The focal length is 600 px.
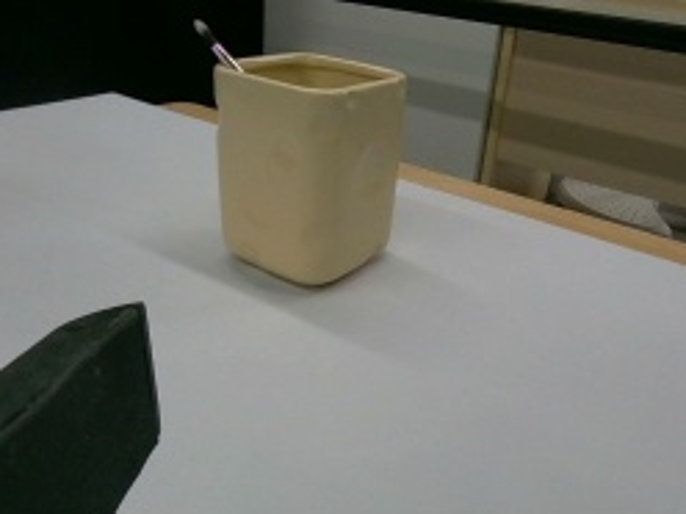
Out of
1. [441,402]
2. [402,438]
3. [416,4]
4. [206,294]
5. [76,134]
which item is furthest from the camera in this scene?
[416,4]

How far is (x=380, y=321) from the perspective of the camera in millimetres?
311

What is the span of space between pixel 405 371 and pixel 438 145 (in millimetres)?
1415

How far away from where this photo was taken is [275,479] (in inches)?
8.47

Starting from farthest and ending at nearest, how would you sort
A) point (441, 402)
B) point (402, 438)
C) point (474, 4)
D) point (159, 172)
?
point (474, 4) > point (159, 172) > point (441, 402) > point (402, 438)

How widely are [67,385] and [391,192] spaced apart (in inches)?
11.34

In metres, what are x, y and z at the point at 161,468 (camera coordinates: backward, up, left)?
(-0.218, -0.077, 0.065)

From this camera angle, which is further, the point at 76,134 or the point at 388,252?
the point at 76,134

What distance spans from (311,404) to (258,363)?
0.037 meters

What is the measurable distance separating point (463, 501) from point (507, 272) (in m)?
0.185

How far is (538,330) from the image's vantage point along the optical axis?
310mm

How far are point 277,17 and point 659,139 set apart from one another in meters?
1.087

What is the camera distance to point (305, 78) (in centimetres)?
36.6

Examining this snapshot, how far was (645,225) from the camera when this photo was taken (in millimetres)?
1795

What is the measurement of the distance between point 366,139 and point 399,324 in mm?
96

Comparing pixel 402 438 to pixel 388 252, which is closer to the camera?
pixel 402 438

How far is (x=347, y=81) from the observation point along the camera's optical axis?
13.93 inches

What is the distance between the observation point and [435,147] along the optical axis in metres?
1.636

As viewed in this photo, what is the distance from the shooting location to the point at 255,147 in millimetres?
309

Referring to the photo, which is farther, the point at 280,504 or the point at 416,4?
the point at 416,4

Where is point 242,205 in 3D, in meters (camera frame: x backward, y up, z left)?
(-0.333, 0.027, 0.054)

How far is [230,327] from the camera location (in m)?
0.300

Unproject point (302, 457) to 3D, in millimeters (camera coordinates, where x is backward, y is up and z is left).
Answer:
(-225, -76, 15)
